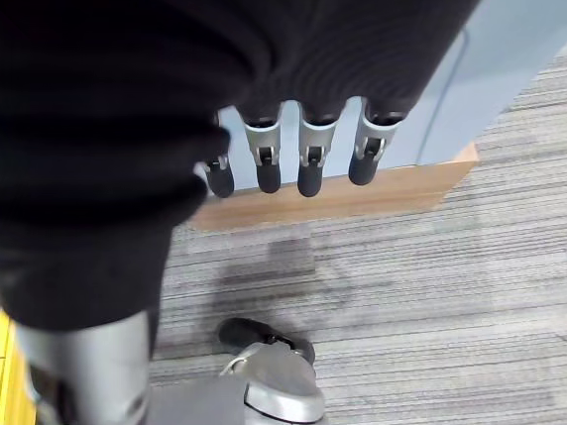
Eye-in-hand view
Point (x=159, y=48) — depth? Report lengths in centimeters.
5.2 centimeters
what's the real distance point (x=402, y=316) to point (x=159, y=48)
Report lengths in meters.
0.599 meters
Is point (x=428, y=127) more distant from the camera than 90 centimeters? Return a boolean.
false
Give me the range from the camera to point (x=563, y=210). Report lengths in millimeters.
589 millimeters
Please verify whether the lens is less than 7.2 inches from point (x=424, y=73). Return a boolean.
true
